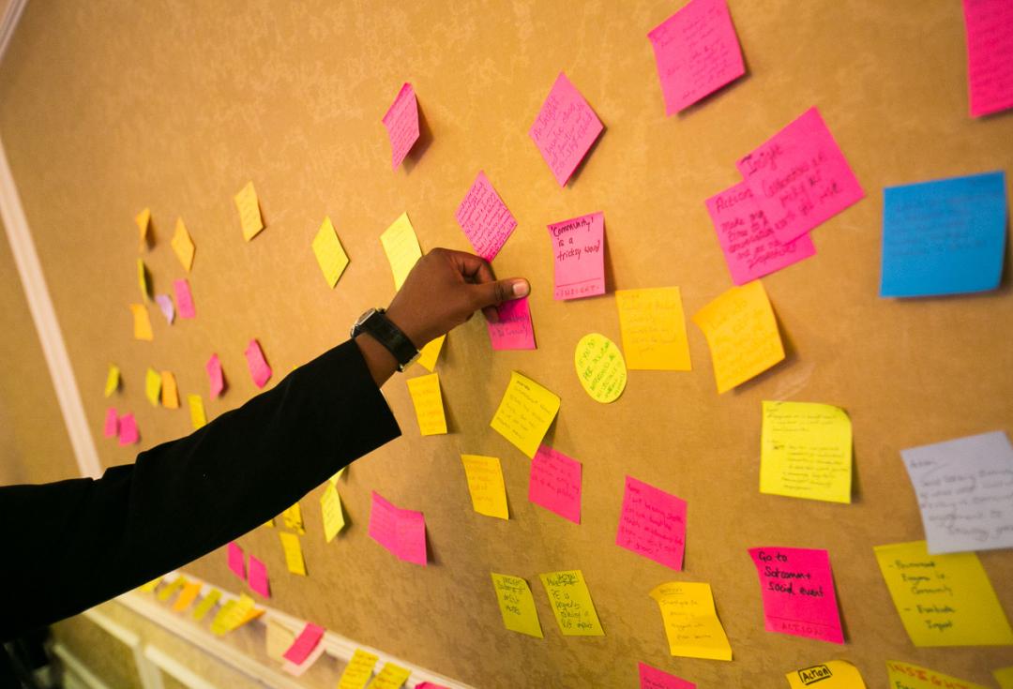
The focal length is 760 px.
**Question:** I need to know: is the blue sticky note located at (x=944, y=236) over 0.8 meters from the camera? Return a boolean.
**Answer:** False

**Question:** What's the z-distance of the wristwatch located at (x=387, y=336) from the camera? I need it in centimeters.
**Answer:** The depth is 68.5 centimeters.

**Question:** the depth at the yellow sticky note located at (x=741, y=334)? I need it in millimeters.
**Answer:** That's 563 millimeters.

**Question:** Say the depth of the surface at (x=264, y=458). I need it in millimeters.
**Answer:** 660 millimeters.

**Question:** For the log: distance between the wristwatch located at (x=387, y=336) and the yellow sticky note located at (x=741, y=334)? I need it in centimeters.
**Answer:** Just about 30.7 centimeters.

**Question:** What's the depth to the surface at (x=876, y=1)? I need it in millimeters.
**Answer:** Roughly 474 millimeters.

